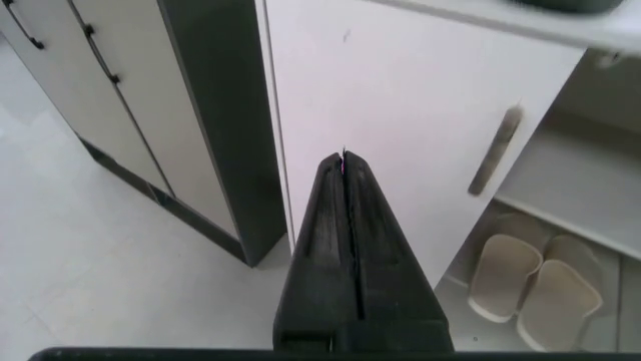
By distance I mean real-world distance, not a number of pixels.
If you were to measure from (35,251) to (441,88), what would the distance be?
1.345 metres

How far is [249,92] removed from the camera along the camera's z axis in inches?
26.10

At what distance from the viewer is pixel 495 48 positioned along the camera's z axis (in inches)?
9.65

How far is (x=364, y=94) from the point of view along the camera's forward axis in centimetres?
34.2

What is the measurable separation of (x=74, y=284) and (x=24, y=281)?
0.163 meters

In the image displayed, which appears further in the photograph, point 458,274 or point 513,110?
point 458,274

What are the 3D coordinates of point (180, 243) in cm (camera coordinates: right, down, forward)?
(-45.1, 22.1, 108.0)

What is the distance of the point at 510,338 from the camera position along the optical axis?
0.712 meters

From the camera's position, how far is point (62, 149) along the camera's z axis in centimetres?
138.0

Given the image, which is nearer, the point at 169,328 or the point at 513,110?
the point at 513,110

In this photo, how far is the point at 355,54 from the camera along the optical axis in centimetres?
31.8

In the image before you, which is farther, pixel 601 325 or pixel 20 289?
pixel 20 289

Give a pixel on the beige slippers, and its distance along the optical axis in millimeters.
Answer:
[561, 304], 518 millimeters

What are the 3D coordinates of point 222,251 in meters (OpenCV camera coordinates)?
(-0.306, 0.242, 1.058)

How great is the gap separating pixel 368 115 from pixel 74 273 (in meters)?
1.117

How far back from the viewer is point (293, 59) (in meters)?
0.366

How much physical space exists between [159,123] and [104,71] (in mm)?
150

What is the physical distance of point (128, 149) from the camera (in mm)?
950
